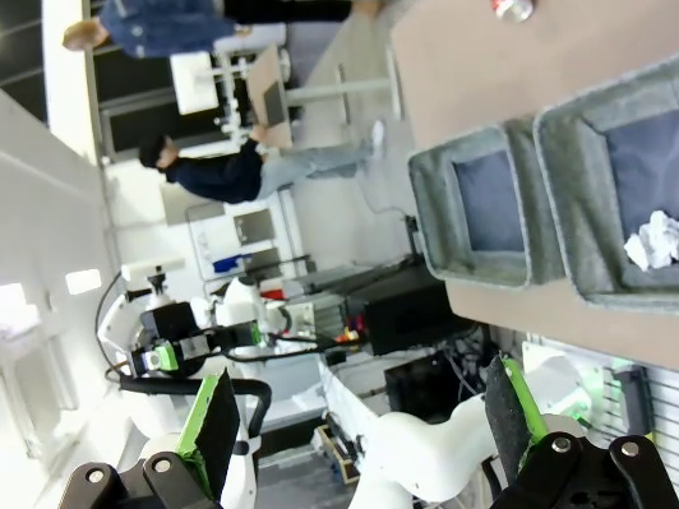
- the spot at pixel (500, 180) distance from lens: 27.0 in
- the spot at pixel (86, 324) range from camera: 146.3 in
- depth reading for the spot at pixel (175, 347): 17.8 in
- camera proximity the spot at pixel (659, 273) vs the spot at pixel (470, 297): the spot at pixel (659, 273)
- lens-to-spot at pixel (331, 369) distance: 110.0 in
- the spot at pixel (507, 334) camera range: 92.5 in
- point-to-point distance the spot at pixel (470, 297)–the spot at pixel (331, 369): 80.4 in
